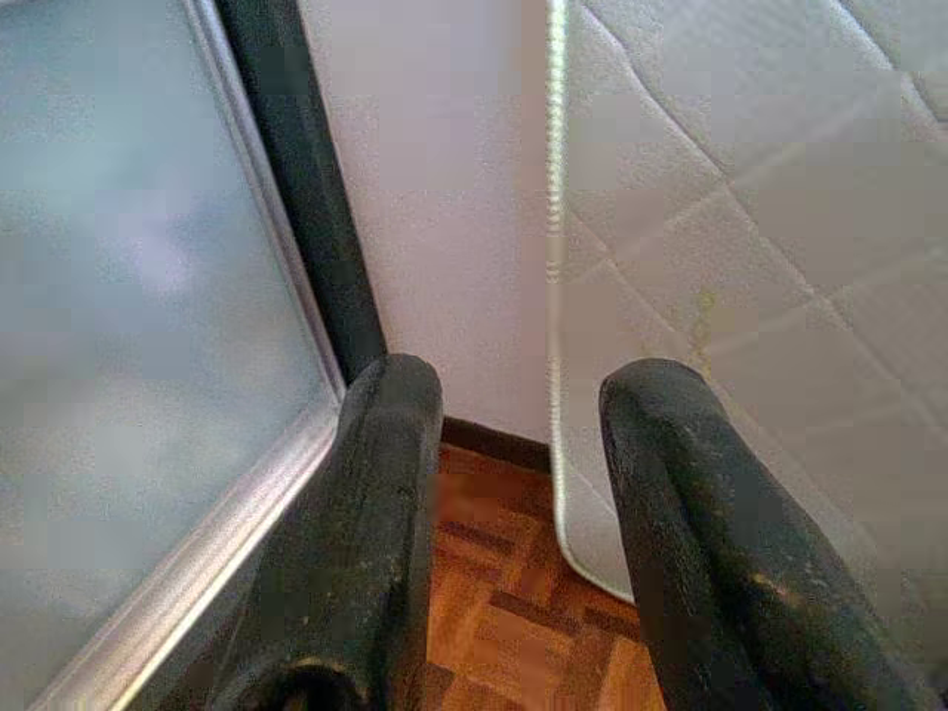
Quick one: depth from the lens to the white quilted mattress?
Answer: Depth: 397 millimetres.
